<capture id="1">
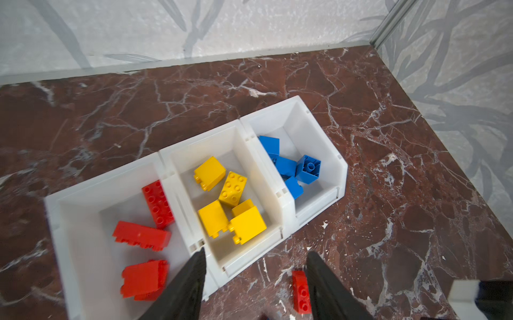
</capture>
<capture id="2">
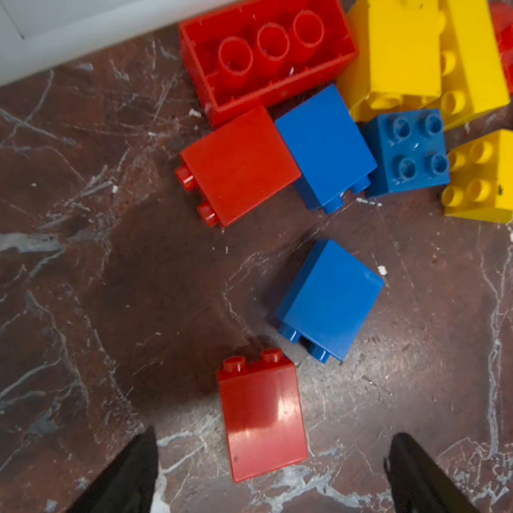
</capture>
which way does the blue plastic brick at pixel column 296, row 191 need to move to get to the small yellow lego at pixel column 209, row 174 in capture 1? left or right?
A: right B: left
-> B: left
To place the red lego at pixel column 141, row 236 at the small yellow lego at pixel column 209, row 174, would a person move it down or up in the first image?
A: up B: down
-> A: up
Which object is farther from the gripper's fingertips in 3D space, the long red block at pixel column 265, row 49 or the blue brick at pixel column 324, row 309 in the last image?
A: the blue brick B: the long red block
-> B: the long red block
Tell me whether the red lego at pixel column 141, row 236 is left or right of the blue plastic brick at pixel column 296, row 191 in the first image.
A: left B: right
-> A: left
